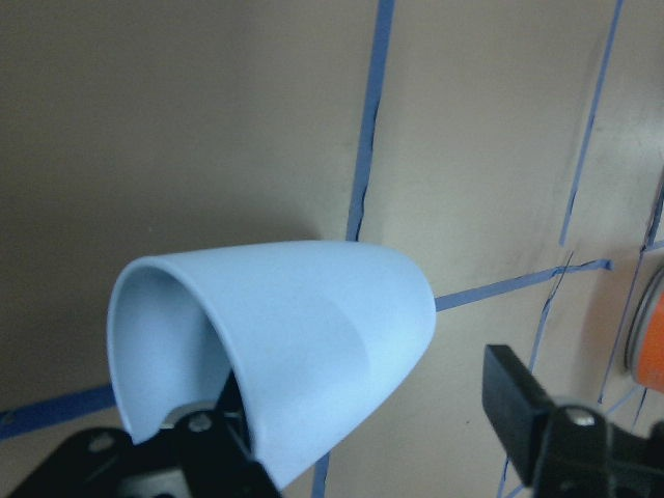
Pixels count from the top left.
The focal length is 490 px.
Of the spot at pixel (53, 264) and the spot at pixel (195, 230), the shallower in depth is the spot at pixel (53, 264).
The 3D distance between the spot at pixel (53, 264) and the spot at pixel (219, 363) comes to 66 millimetres.
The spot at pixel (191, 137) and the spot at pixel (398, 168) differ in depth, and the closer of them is the spot at pixel (191, 137).
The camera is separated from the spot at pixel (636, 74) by 413 millimetres.
